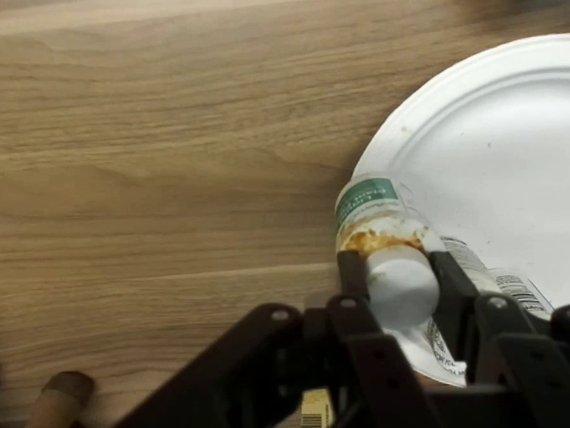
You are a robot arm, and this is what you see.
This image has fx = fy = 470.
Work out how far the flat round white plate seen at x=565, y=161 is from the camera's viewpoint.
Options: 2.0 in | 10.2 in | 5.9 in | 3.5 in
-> 10.2 in
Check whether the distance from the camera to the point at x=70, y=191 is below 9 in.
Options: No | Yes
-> No
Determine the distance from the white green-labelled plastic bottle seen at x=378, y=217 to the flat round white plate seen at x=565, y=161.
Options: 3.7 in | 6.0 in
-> 6.0 in
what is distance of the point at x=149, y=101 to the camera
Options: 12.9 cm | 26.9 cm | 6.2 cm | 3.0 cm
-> 26.9 cm
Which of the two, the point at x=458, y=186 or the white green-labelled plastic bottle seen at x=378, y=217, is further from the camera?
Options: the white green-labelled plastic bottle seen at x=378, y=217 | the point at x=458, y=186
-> the point at x=458, y=186
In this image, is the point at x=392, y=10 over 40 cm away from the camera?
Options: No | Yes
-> No
